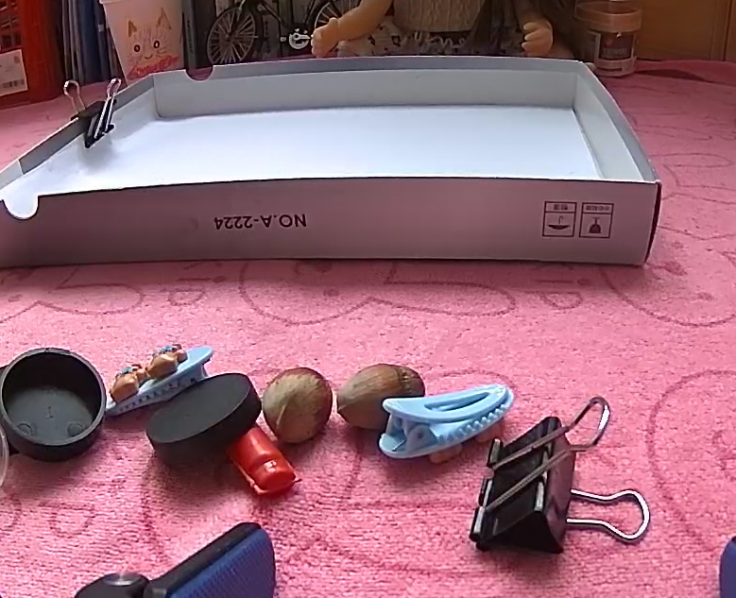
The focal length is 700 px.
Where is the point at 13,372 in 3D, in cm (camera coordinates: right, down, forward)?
(-10.8, 1.9, 19.2)

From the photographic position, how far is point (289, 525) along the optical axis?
0.17 metres

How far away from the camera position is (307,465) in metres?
0.18

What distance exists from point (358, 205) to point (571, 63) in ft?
0.81

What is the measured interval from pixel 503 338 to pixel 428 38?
374 mm

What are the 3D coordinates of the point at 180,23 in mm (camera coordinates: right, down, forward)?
(-178, -250, 594)

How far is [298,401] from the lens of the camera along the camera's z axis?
0.18 m

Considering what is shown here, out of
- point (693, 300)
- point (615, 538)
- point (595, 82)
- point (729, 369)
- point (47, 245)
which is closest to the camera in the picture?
point (615, 538)

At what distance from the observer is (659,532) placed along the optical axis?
153 mm

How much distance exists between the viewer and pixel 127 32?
56.4 centimetres

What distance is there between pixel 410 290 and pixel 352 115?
22.1 cm

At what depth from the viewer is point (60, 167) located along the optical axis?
0.37m

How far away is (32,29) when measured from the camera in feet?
1.99

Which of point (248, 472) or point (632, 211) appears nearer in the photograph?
point (248, 472)

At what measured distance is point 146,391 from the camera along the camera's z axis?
0.20 metres

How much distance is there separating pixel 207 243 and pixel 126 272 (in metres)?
0.04

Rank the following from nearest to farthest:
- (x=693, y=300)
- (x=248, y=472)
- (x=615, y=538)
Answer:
(x=615, y=538) < (x=248, y=472) < (x=693, y=300)

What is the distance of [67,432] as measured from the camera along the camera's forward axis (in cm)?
19.3

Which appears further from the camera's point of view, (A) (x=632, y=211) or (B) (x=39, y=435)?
(A) (x=632, y=211)

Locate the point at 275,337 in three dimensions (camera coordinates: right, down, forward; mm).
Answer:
(-32, 13, 238)

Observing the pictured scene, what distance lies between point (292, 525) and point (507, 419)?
6.8 centimetres

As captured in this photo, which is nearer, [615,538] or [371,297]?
[615,538]

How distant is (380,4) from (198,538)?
0.47 metres
